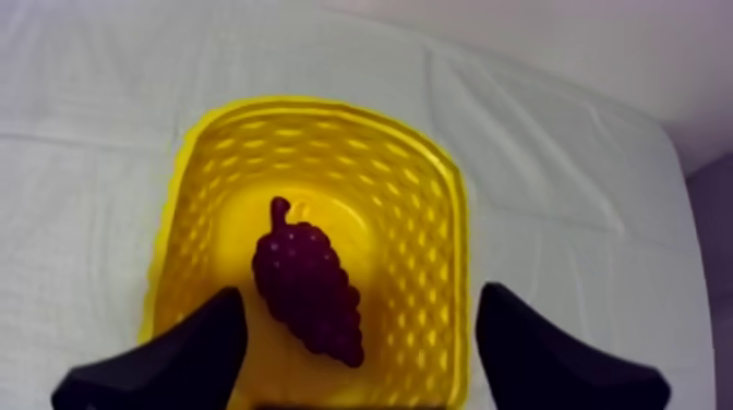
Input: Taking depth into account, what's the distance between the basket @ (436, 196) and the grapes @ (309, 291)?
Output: I get 11.9 centimeters.
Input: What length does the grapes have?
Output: It comes to about 12.8 centimeters.
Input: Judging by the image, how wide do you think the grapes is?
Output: The grapes: about 6.8 centimeters.
